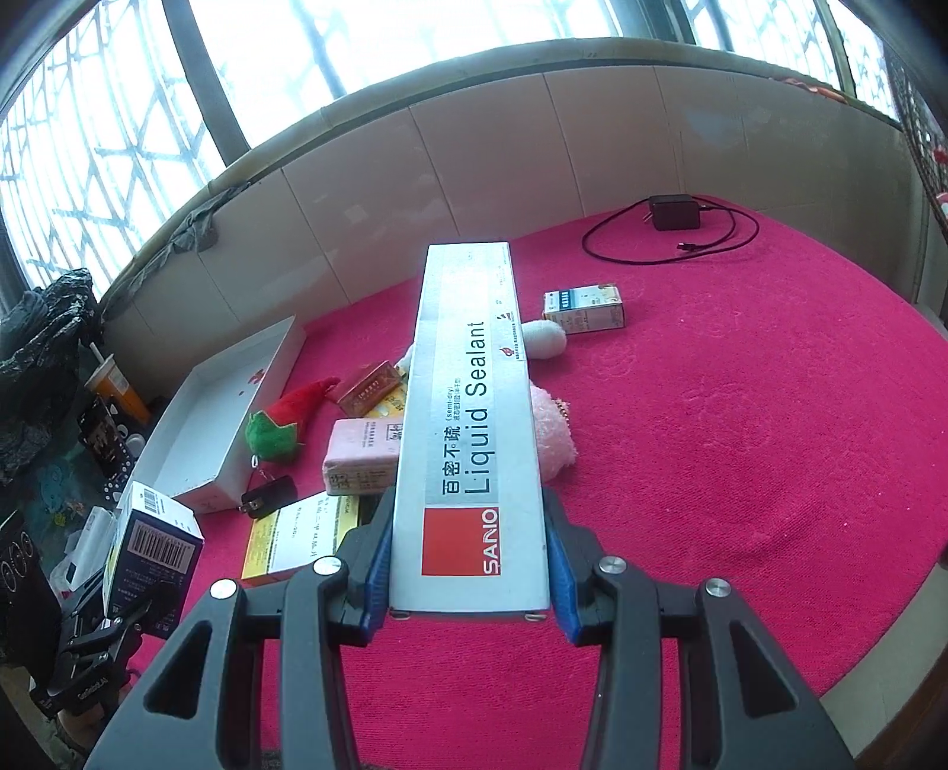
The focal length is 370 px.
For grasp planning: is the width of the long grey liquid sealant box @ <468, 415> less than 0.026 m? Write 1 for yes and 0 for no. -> 0
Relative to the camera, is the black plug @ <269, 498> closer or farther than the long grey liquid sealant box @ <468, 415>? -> Farther.
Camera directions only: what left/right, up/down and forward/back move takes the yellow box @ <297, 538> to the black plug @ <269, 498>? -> 0.040 m to the left, 0.015 m up and 0.035 m forward.
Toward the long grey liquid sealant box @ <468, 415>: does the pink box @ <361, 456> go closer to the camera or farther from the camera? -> Closer.
